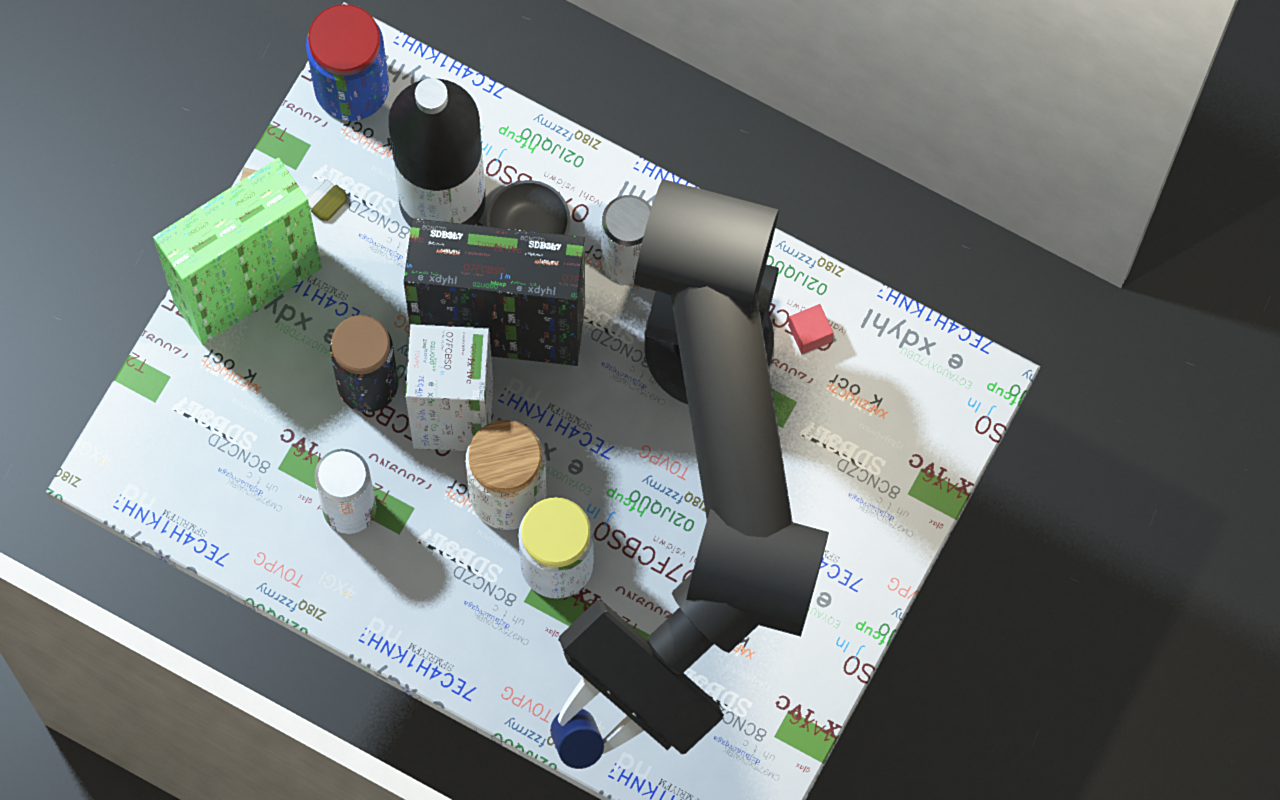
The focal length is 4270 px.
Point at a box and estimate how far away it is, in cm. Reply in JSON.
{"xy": [499, 287], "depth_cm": 405.6}
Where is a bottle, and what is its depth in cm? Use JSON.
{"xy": [437, 153], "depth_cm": 406.6}
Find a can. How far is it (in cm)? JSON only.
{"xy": [345, 491], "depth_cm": 408.9}
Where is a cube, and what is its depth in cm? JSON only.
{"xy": [810, 329], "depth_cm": 424.4}
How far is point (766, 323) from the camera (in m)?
4.243
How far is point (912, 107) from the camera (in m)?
4.753
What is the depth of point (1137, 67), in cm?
432.2
